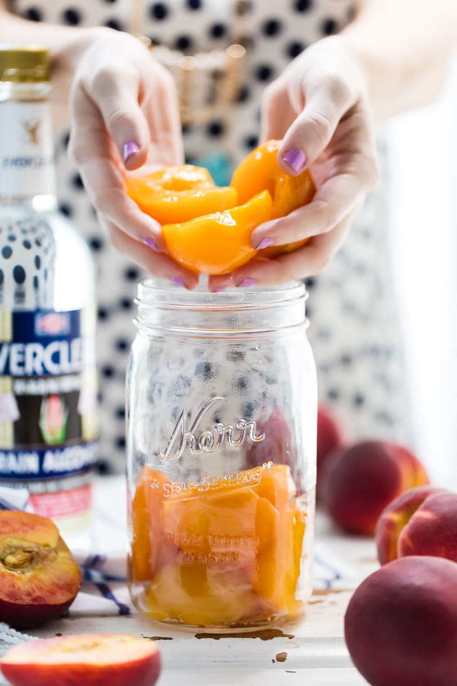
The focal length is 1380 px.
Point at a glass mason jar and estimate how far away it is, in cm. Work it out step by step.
Location: (220, 455)
Endpoints: (220, 627), (223, 292)
Size in the image = √((223 − 220)² + (627 − 292)²) = 335 px
True size ≈ 16.9 cm
Depth = focal length × true size ÷ size in the image = 1380 × 16.9 ÷ 335 = 69.6 cm
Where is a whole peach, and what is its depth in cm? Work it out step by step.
Location: (367, 481)
Endpoints: (328, 510), (411, 453)
Size in the image = √((411 − 328)² + (510 − 453)²) = 101 px
True size ≈ 6.3 cm
Depth = focal length × true size ÷ size in the image = 1380 × 6.3 ÷ 101 = 86.1 cm
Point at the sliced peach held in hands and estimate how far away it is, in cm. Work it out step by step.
Location: (276, 186)
Endpoints: (256, 149), (300, 246)
Size in the image = √((300 − 256)² + (246 − 149)²) = 107 px
True size ≈ 5.6 cm
Depth = focal length × true size ÷ size in the image = 1380 × 5.6 ÷ 107 = 72.2 cm
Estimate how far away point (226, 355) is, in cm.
69.9
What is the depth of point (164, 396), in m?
0.716
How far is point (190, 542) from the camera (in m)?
0.680
